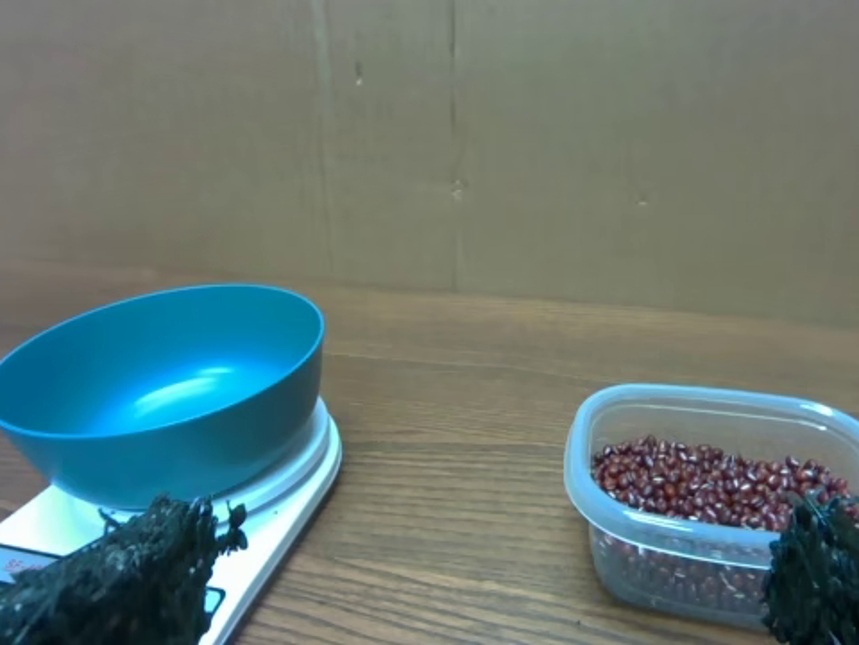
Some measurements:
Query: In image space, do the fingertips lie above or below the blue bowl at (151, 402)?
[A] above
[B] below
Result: [B]
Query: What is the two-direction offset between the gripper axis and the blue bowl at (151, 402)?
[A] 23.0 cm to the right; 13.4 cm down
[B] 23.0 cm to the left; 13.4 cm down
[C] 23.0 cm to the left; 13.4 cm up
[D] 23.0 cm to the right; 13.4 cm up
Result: [B]
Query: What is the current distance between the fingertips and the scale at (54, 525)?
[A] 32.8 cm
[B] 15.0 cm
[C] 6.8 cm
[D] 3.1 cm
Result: [A]
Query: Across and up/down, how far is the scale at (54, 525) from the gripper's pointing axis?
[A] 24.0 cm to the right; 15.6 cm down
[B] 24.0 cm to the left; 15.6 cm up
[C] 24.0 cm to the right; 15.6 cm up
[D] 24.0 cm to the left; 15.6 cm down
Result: [D]
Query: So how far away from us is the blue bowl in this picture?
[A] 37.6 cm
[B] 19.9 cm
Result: [A]
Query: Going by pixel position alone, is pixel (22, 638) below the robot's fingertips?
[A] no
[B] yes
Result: [B]
